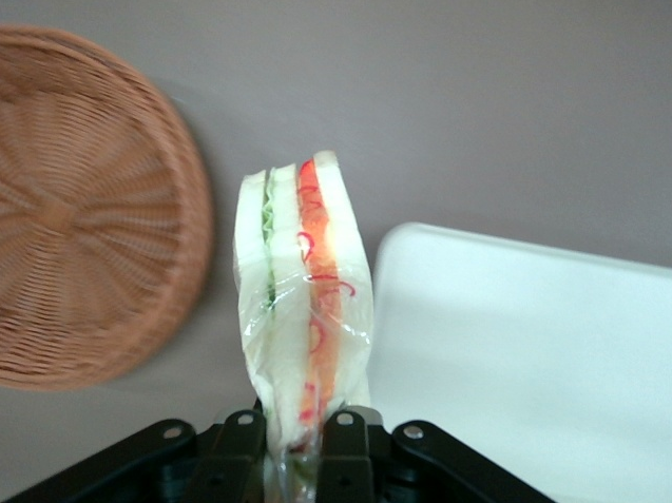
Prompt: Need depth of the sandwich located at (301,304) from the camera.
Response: 5.9in

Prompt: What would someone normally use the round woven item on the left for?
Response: It is normally used for holding or serving things such as bread or fruit.

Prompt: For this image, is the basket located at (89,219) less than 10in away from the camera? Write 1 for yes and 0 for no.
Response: 0

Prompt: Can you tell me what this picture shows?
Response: A black gripper holds a sandwich in clear wrapping above a grey surface, with a round wicker basket on the left and a white tray on the right.

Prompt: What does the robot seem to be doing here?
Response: It seems to be picking up or moving a wrapped item with its gripper.

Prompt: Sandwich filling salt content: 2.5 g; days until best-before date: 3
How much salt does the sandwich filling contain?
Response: 2.5 g

